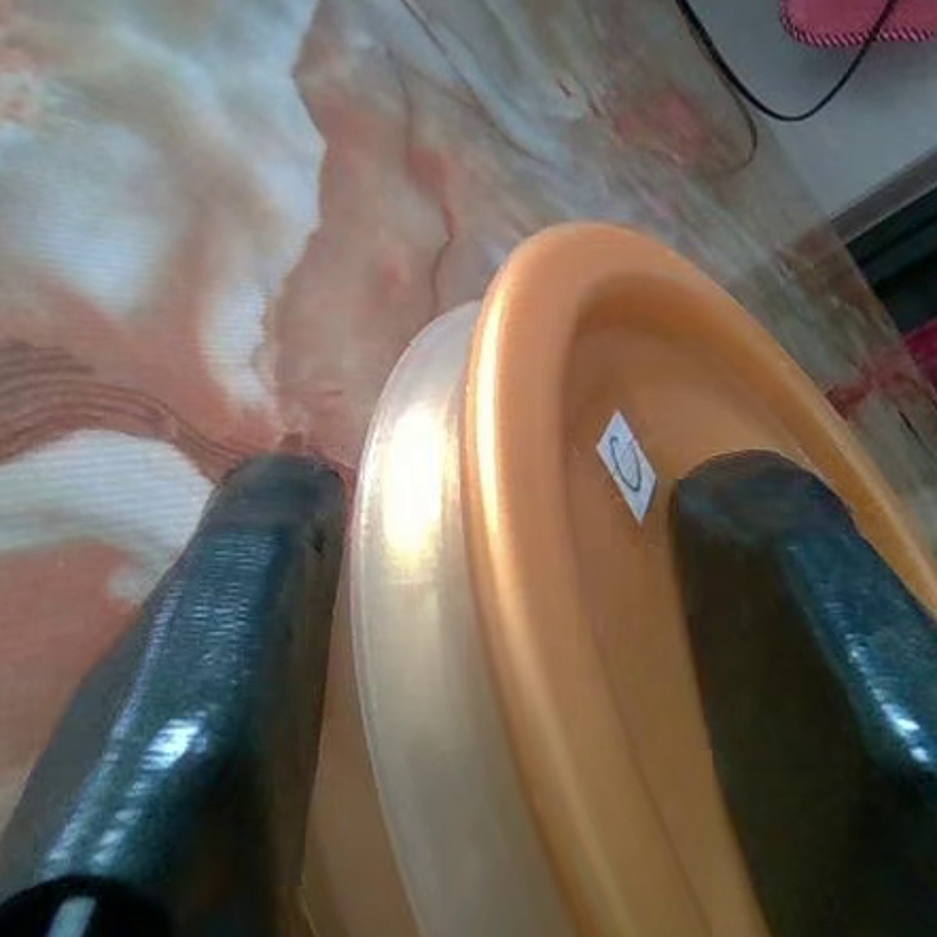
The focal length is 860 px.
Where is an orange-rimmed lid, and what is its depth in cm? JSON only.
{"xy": [617, 361], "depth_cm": 12.6}
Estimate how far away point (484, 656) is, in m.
0.069
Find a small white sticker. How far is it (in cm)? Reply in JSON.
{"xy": [617, 446], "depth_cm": 11.5}
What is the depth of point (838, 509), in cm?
8.1
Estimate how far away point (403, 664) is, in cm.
7.7
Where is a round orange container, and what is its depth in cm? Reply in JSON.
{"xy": [518, 796], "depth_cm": 6.7}
